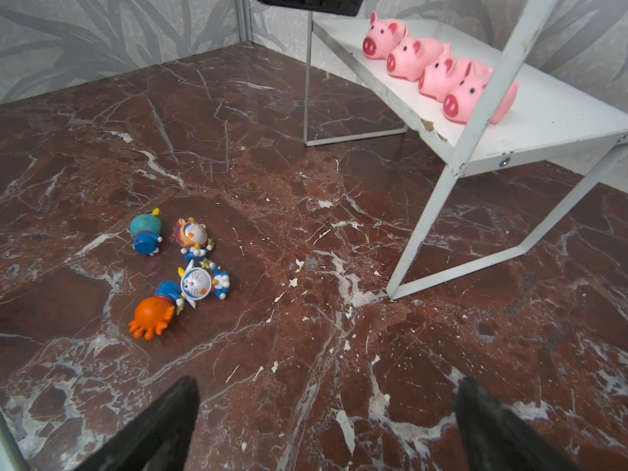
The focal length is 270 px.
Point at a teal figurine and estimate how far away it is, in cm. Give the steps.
Pixel: (145, 224)
Edges: (143, 214), (149, 255)
Apparent size = √((149 − 143)² + (255 − 214)²) = 41 px
Physical size ≈ 4.2 cm
Distance from the camera = focal length × physical size ÷ apparent size = 270 × 4.2 ÷ 41 = 27.7 cm
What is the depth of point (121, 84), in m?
0.530
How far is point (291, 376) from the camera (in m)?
0.230
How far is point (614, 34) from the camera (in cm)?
40.1
